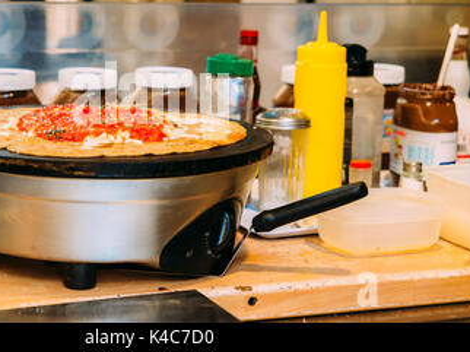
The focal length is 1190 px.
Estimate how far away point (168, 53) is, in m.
1.807
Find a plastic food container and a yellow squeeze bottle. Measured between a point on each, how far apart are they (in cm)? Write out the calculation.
Plastic food container: pixel (383, 224), depth ≈ 136.9 cm
Yellow squeeze bottle: pixel (321, 108), depth ≈ 146.8 cm
Gap across the image ≈ 14.5 cm
Depth gap = 146.8 - 136.9 = 9.9 cm
Total distance = √(gap across the image² + depth gap²) = √(14.5² + 9.9²) = 17.6 cm
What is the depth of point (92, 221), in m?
1.200
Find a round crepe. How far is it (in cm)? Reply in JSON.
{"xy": [99, 145], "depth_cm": 125.4}
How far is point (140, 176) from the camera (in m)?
1.184
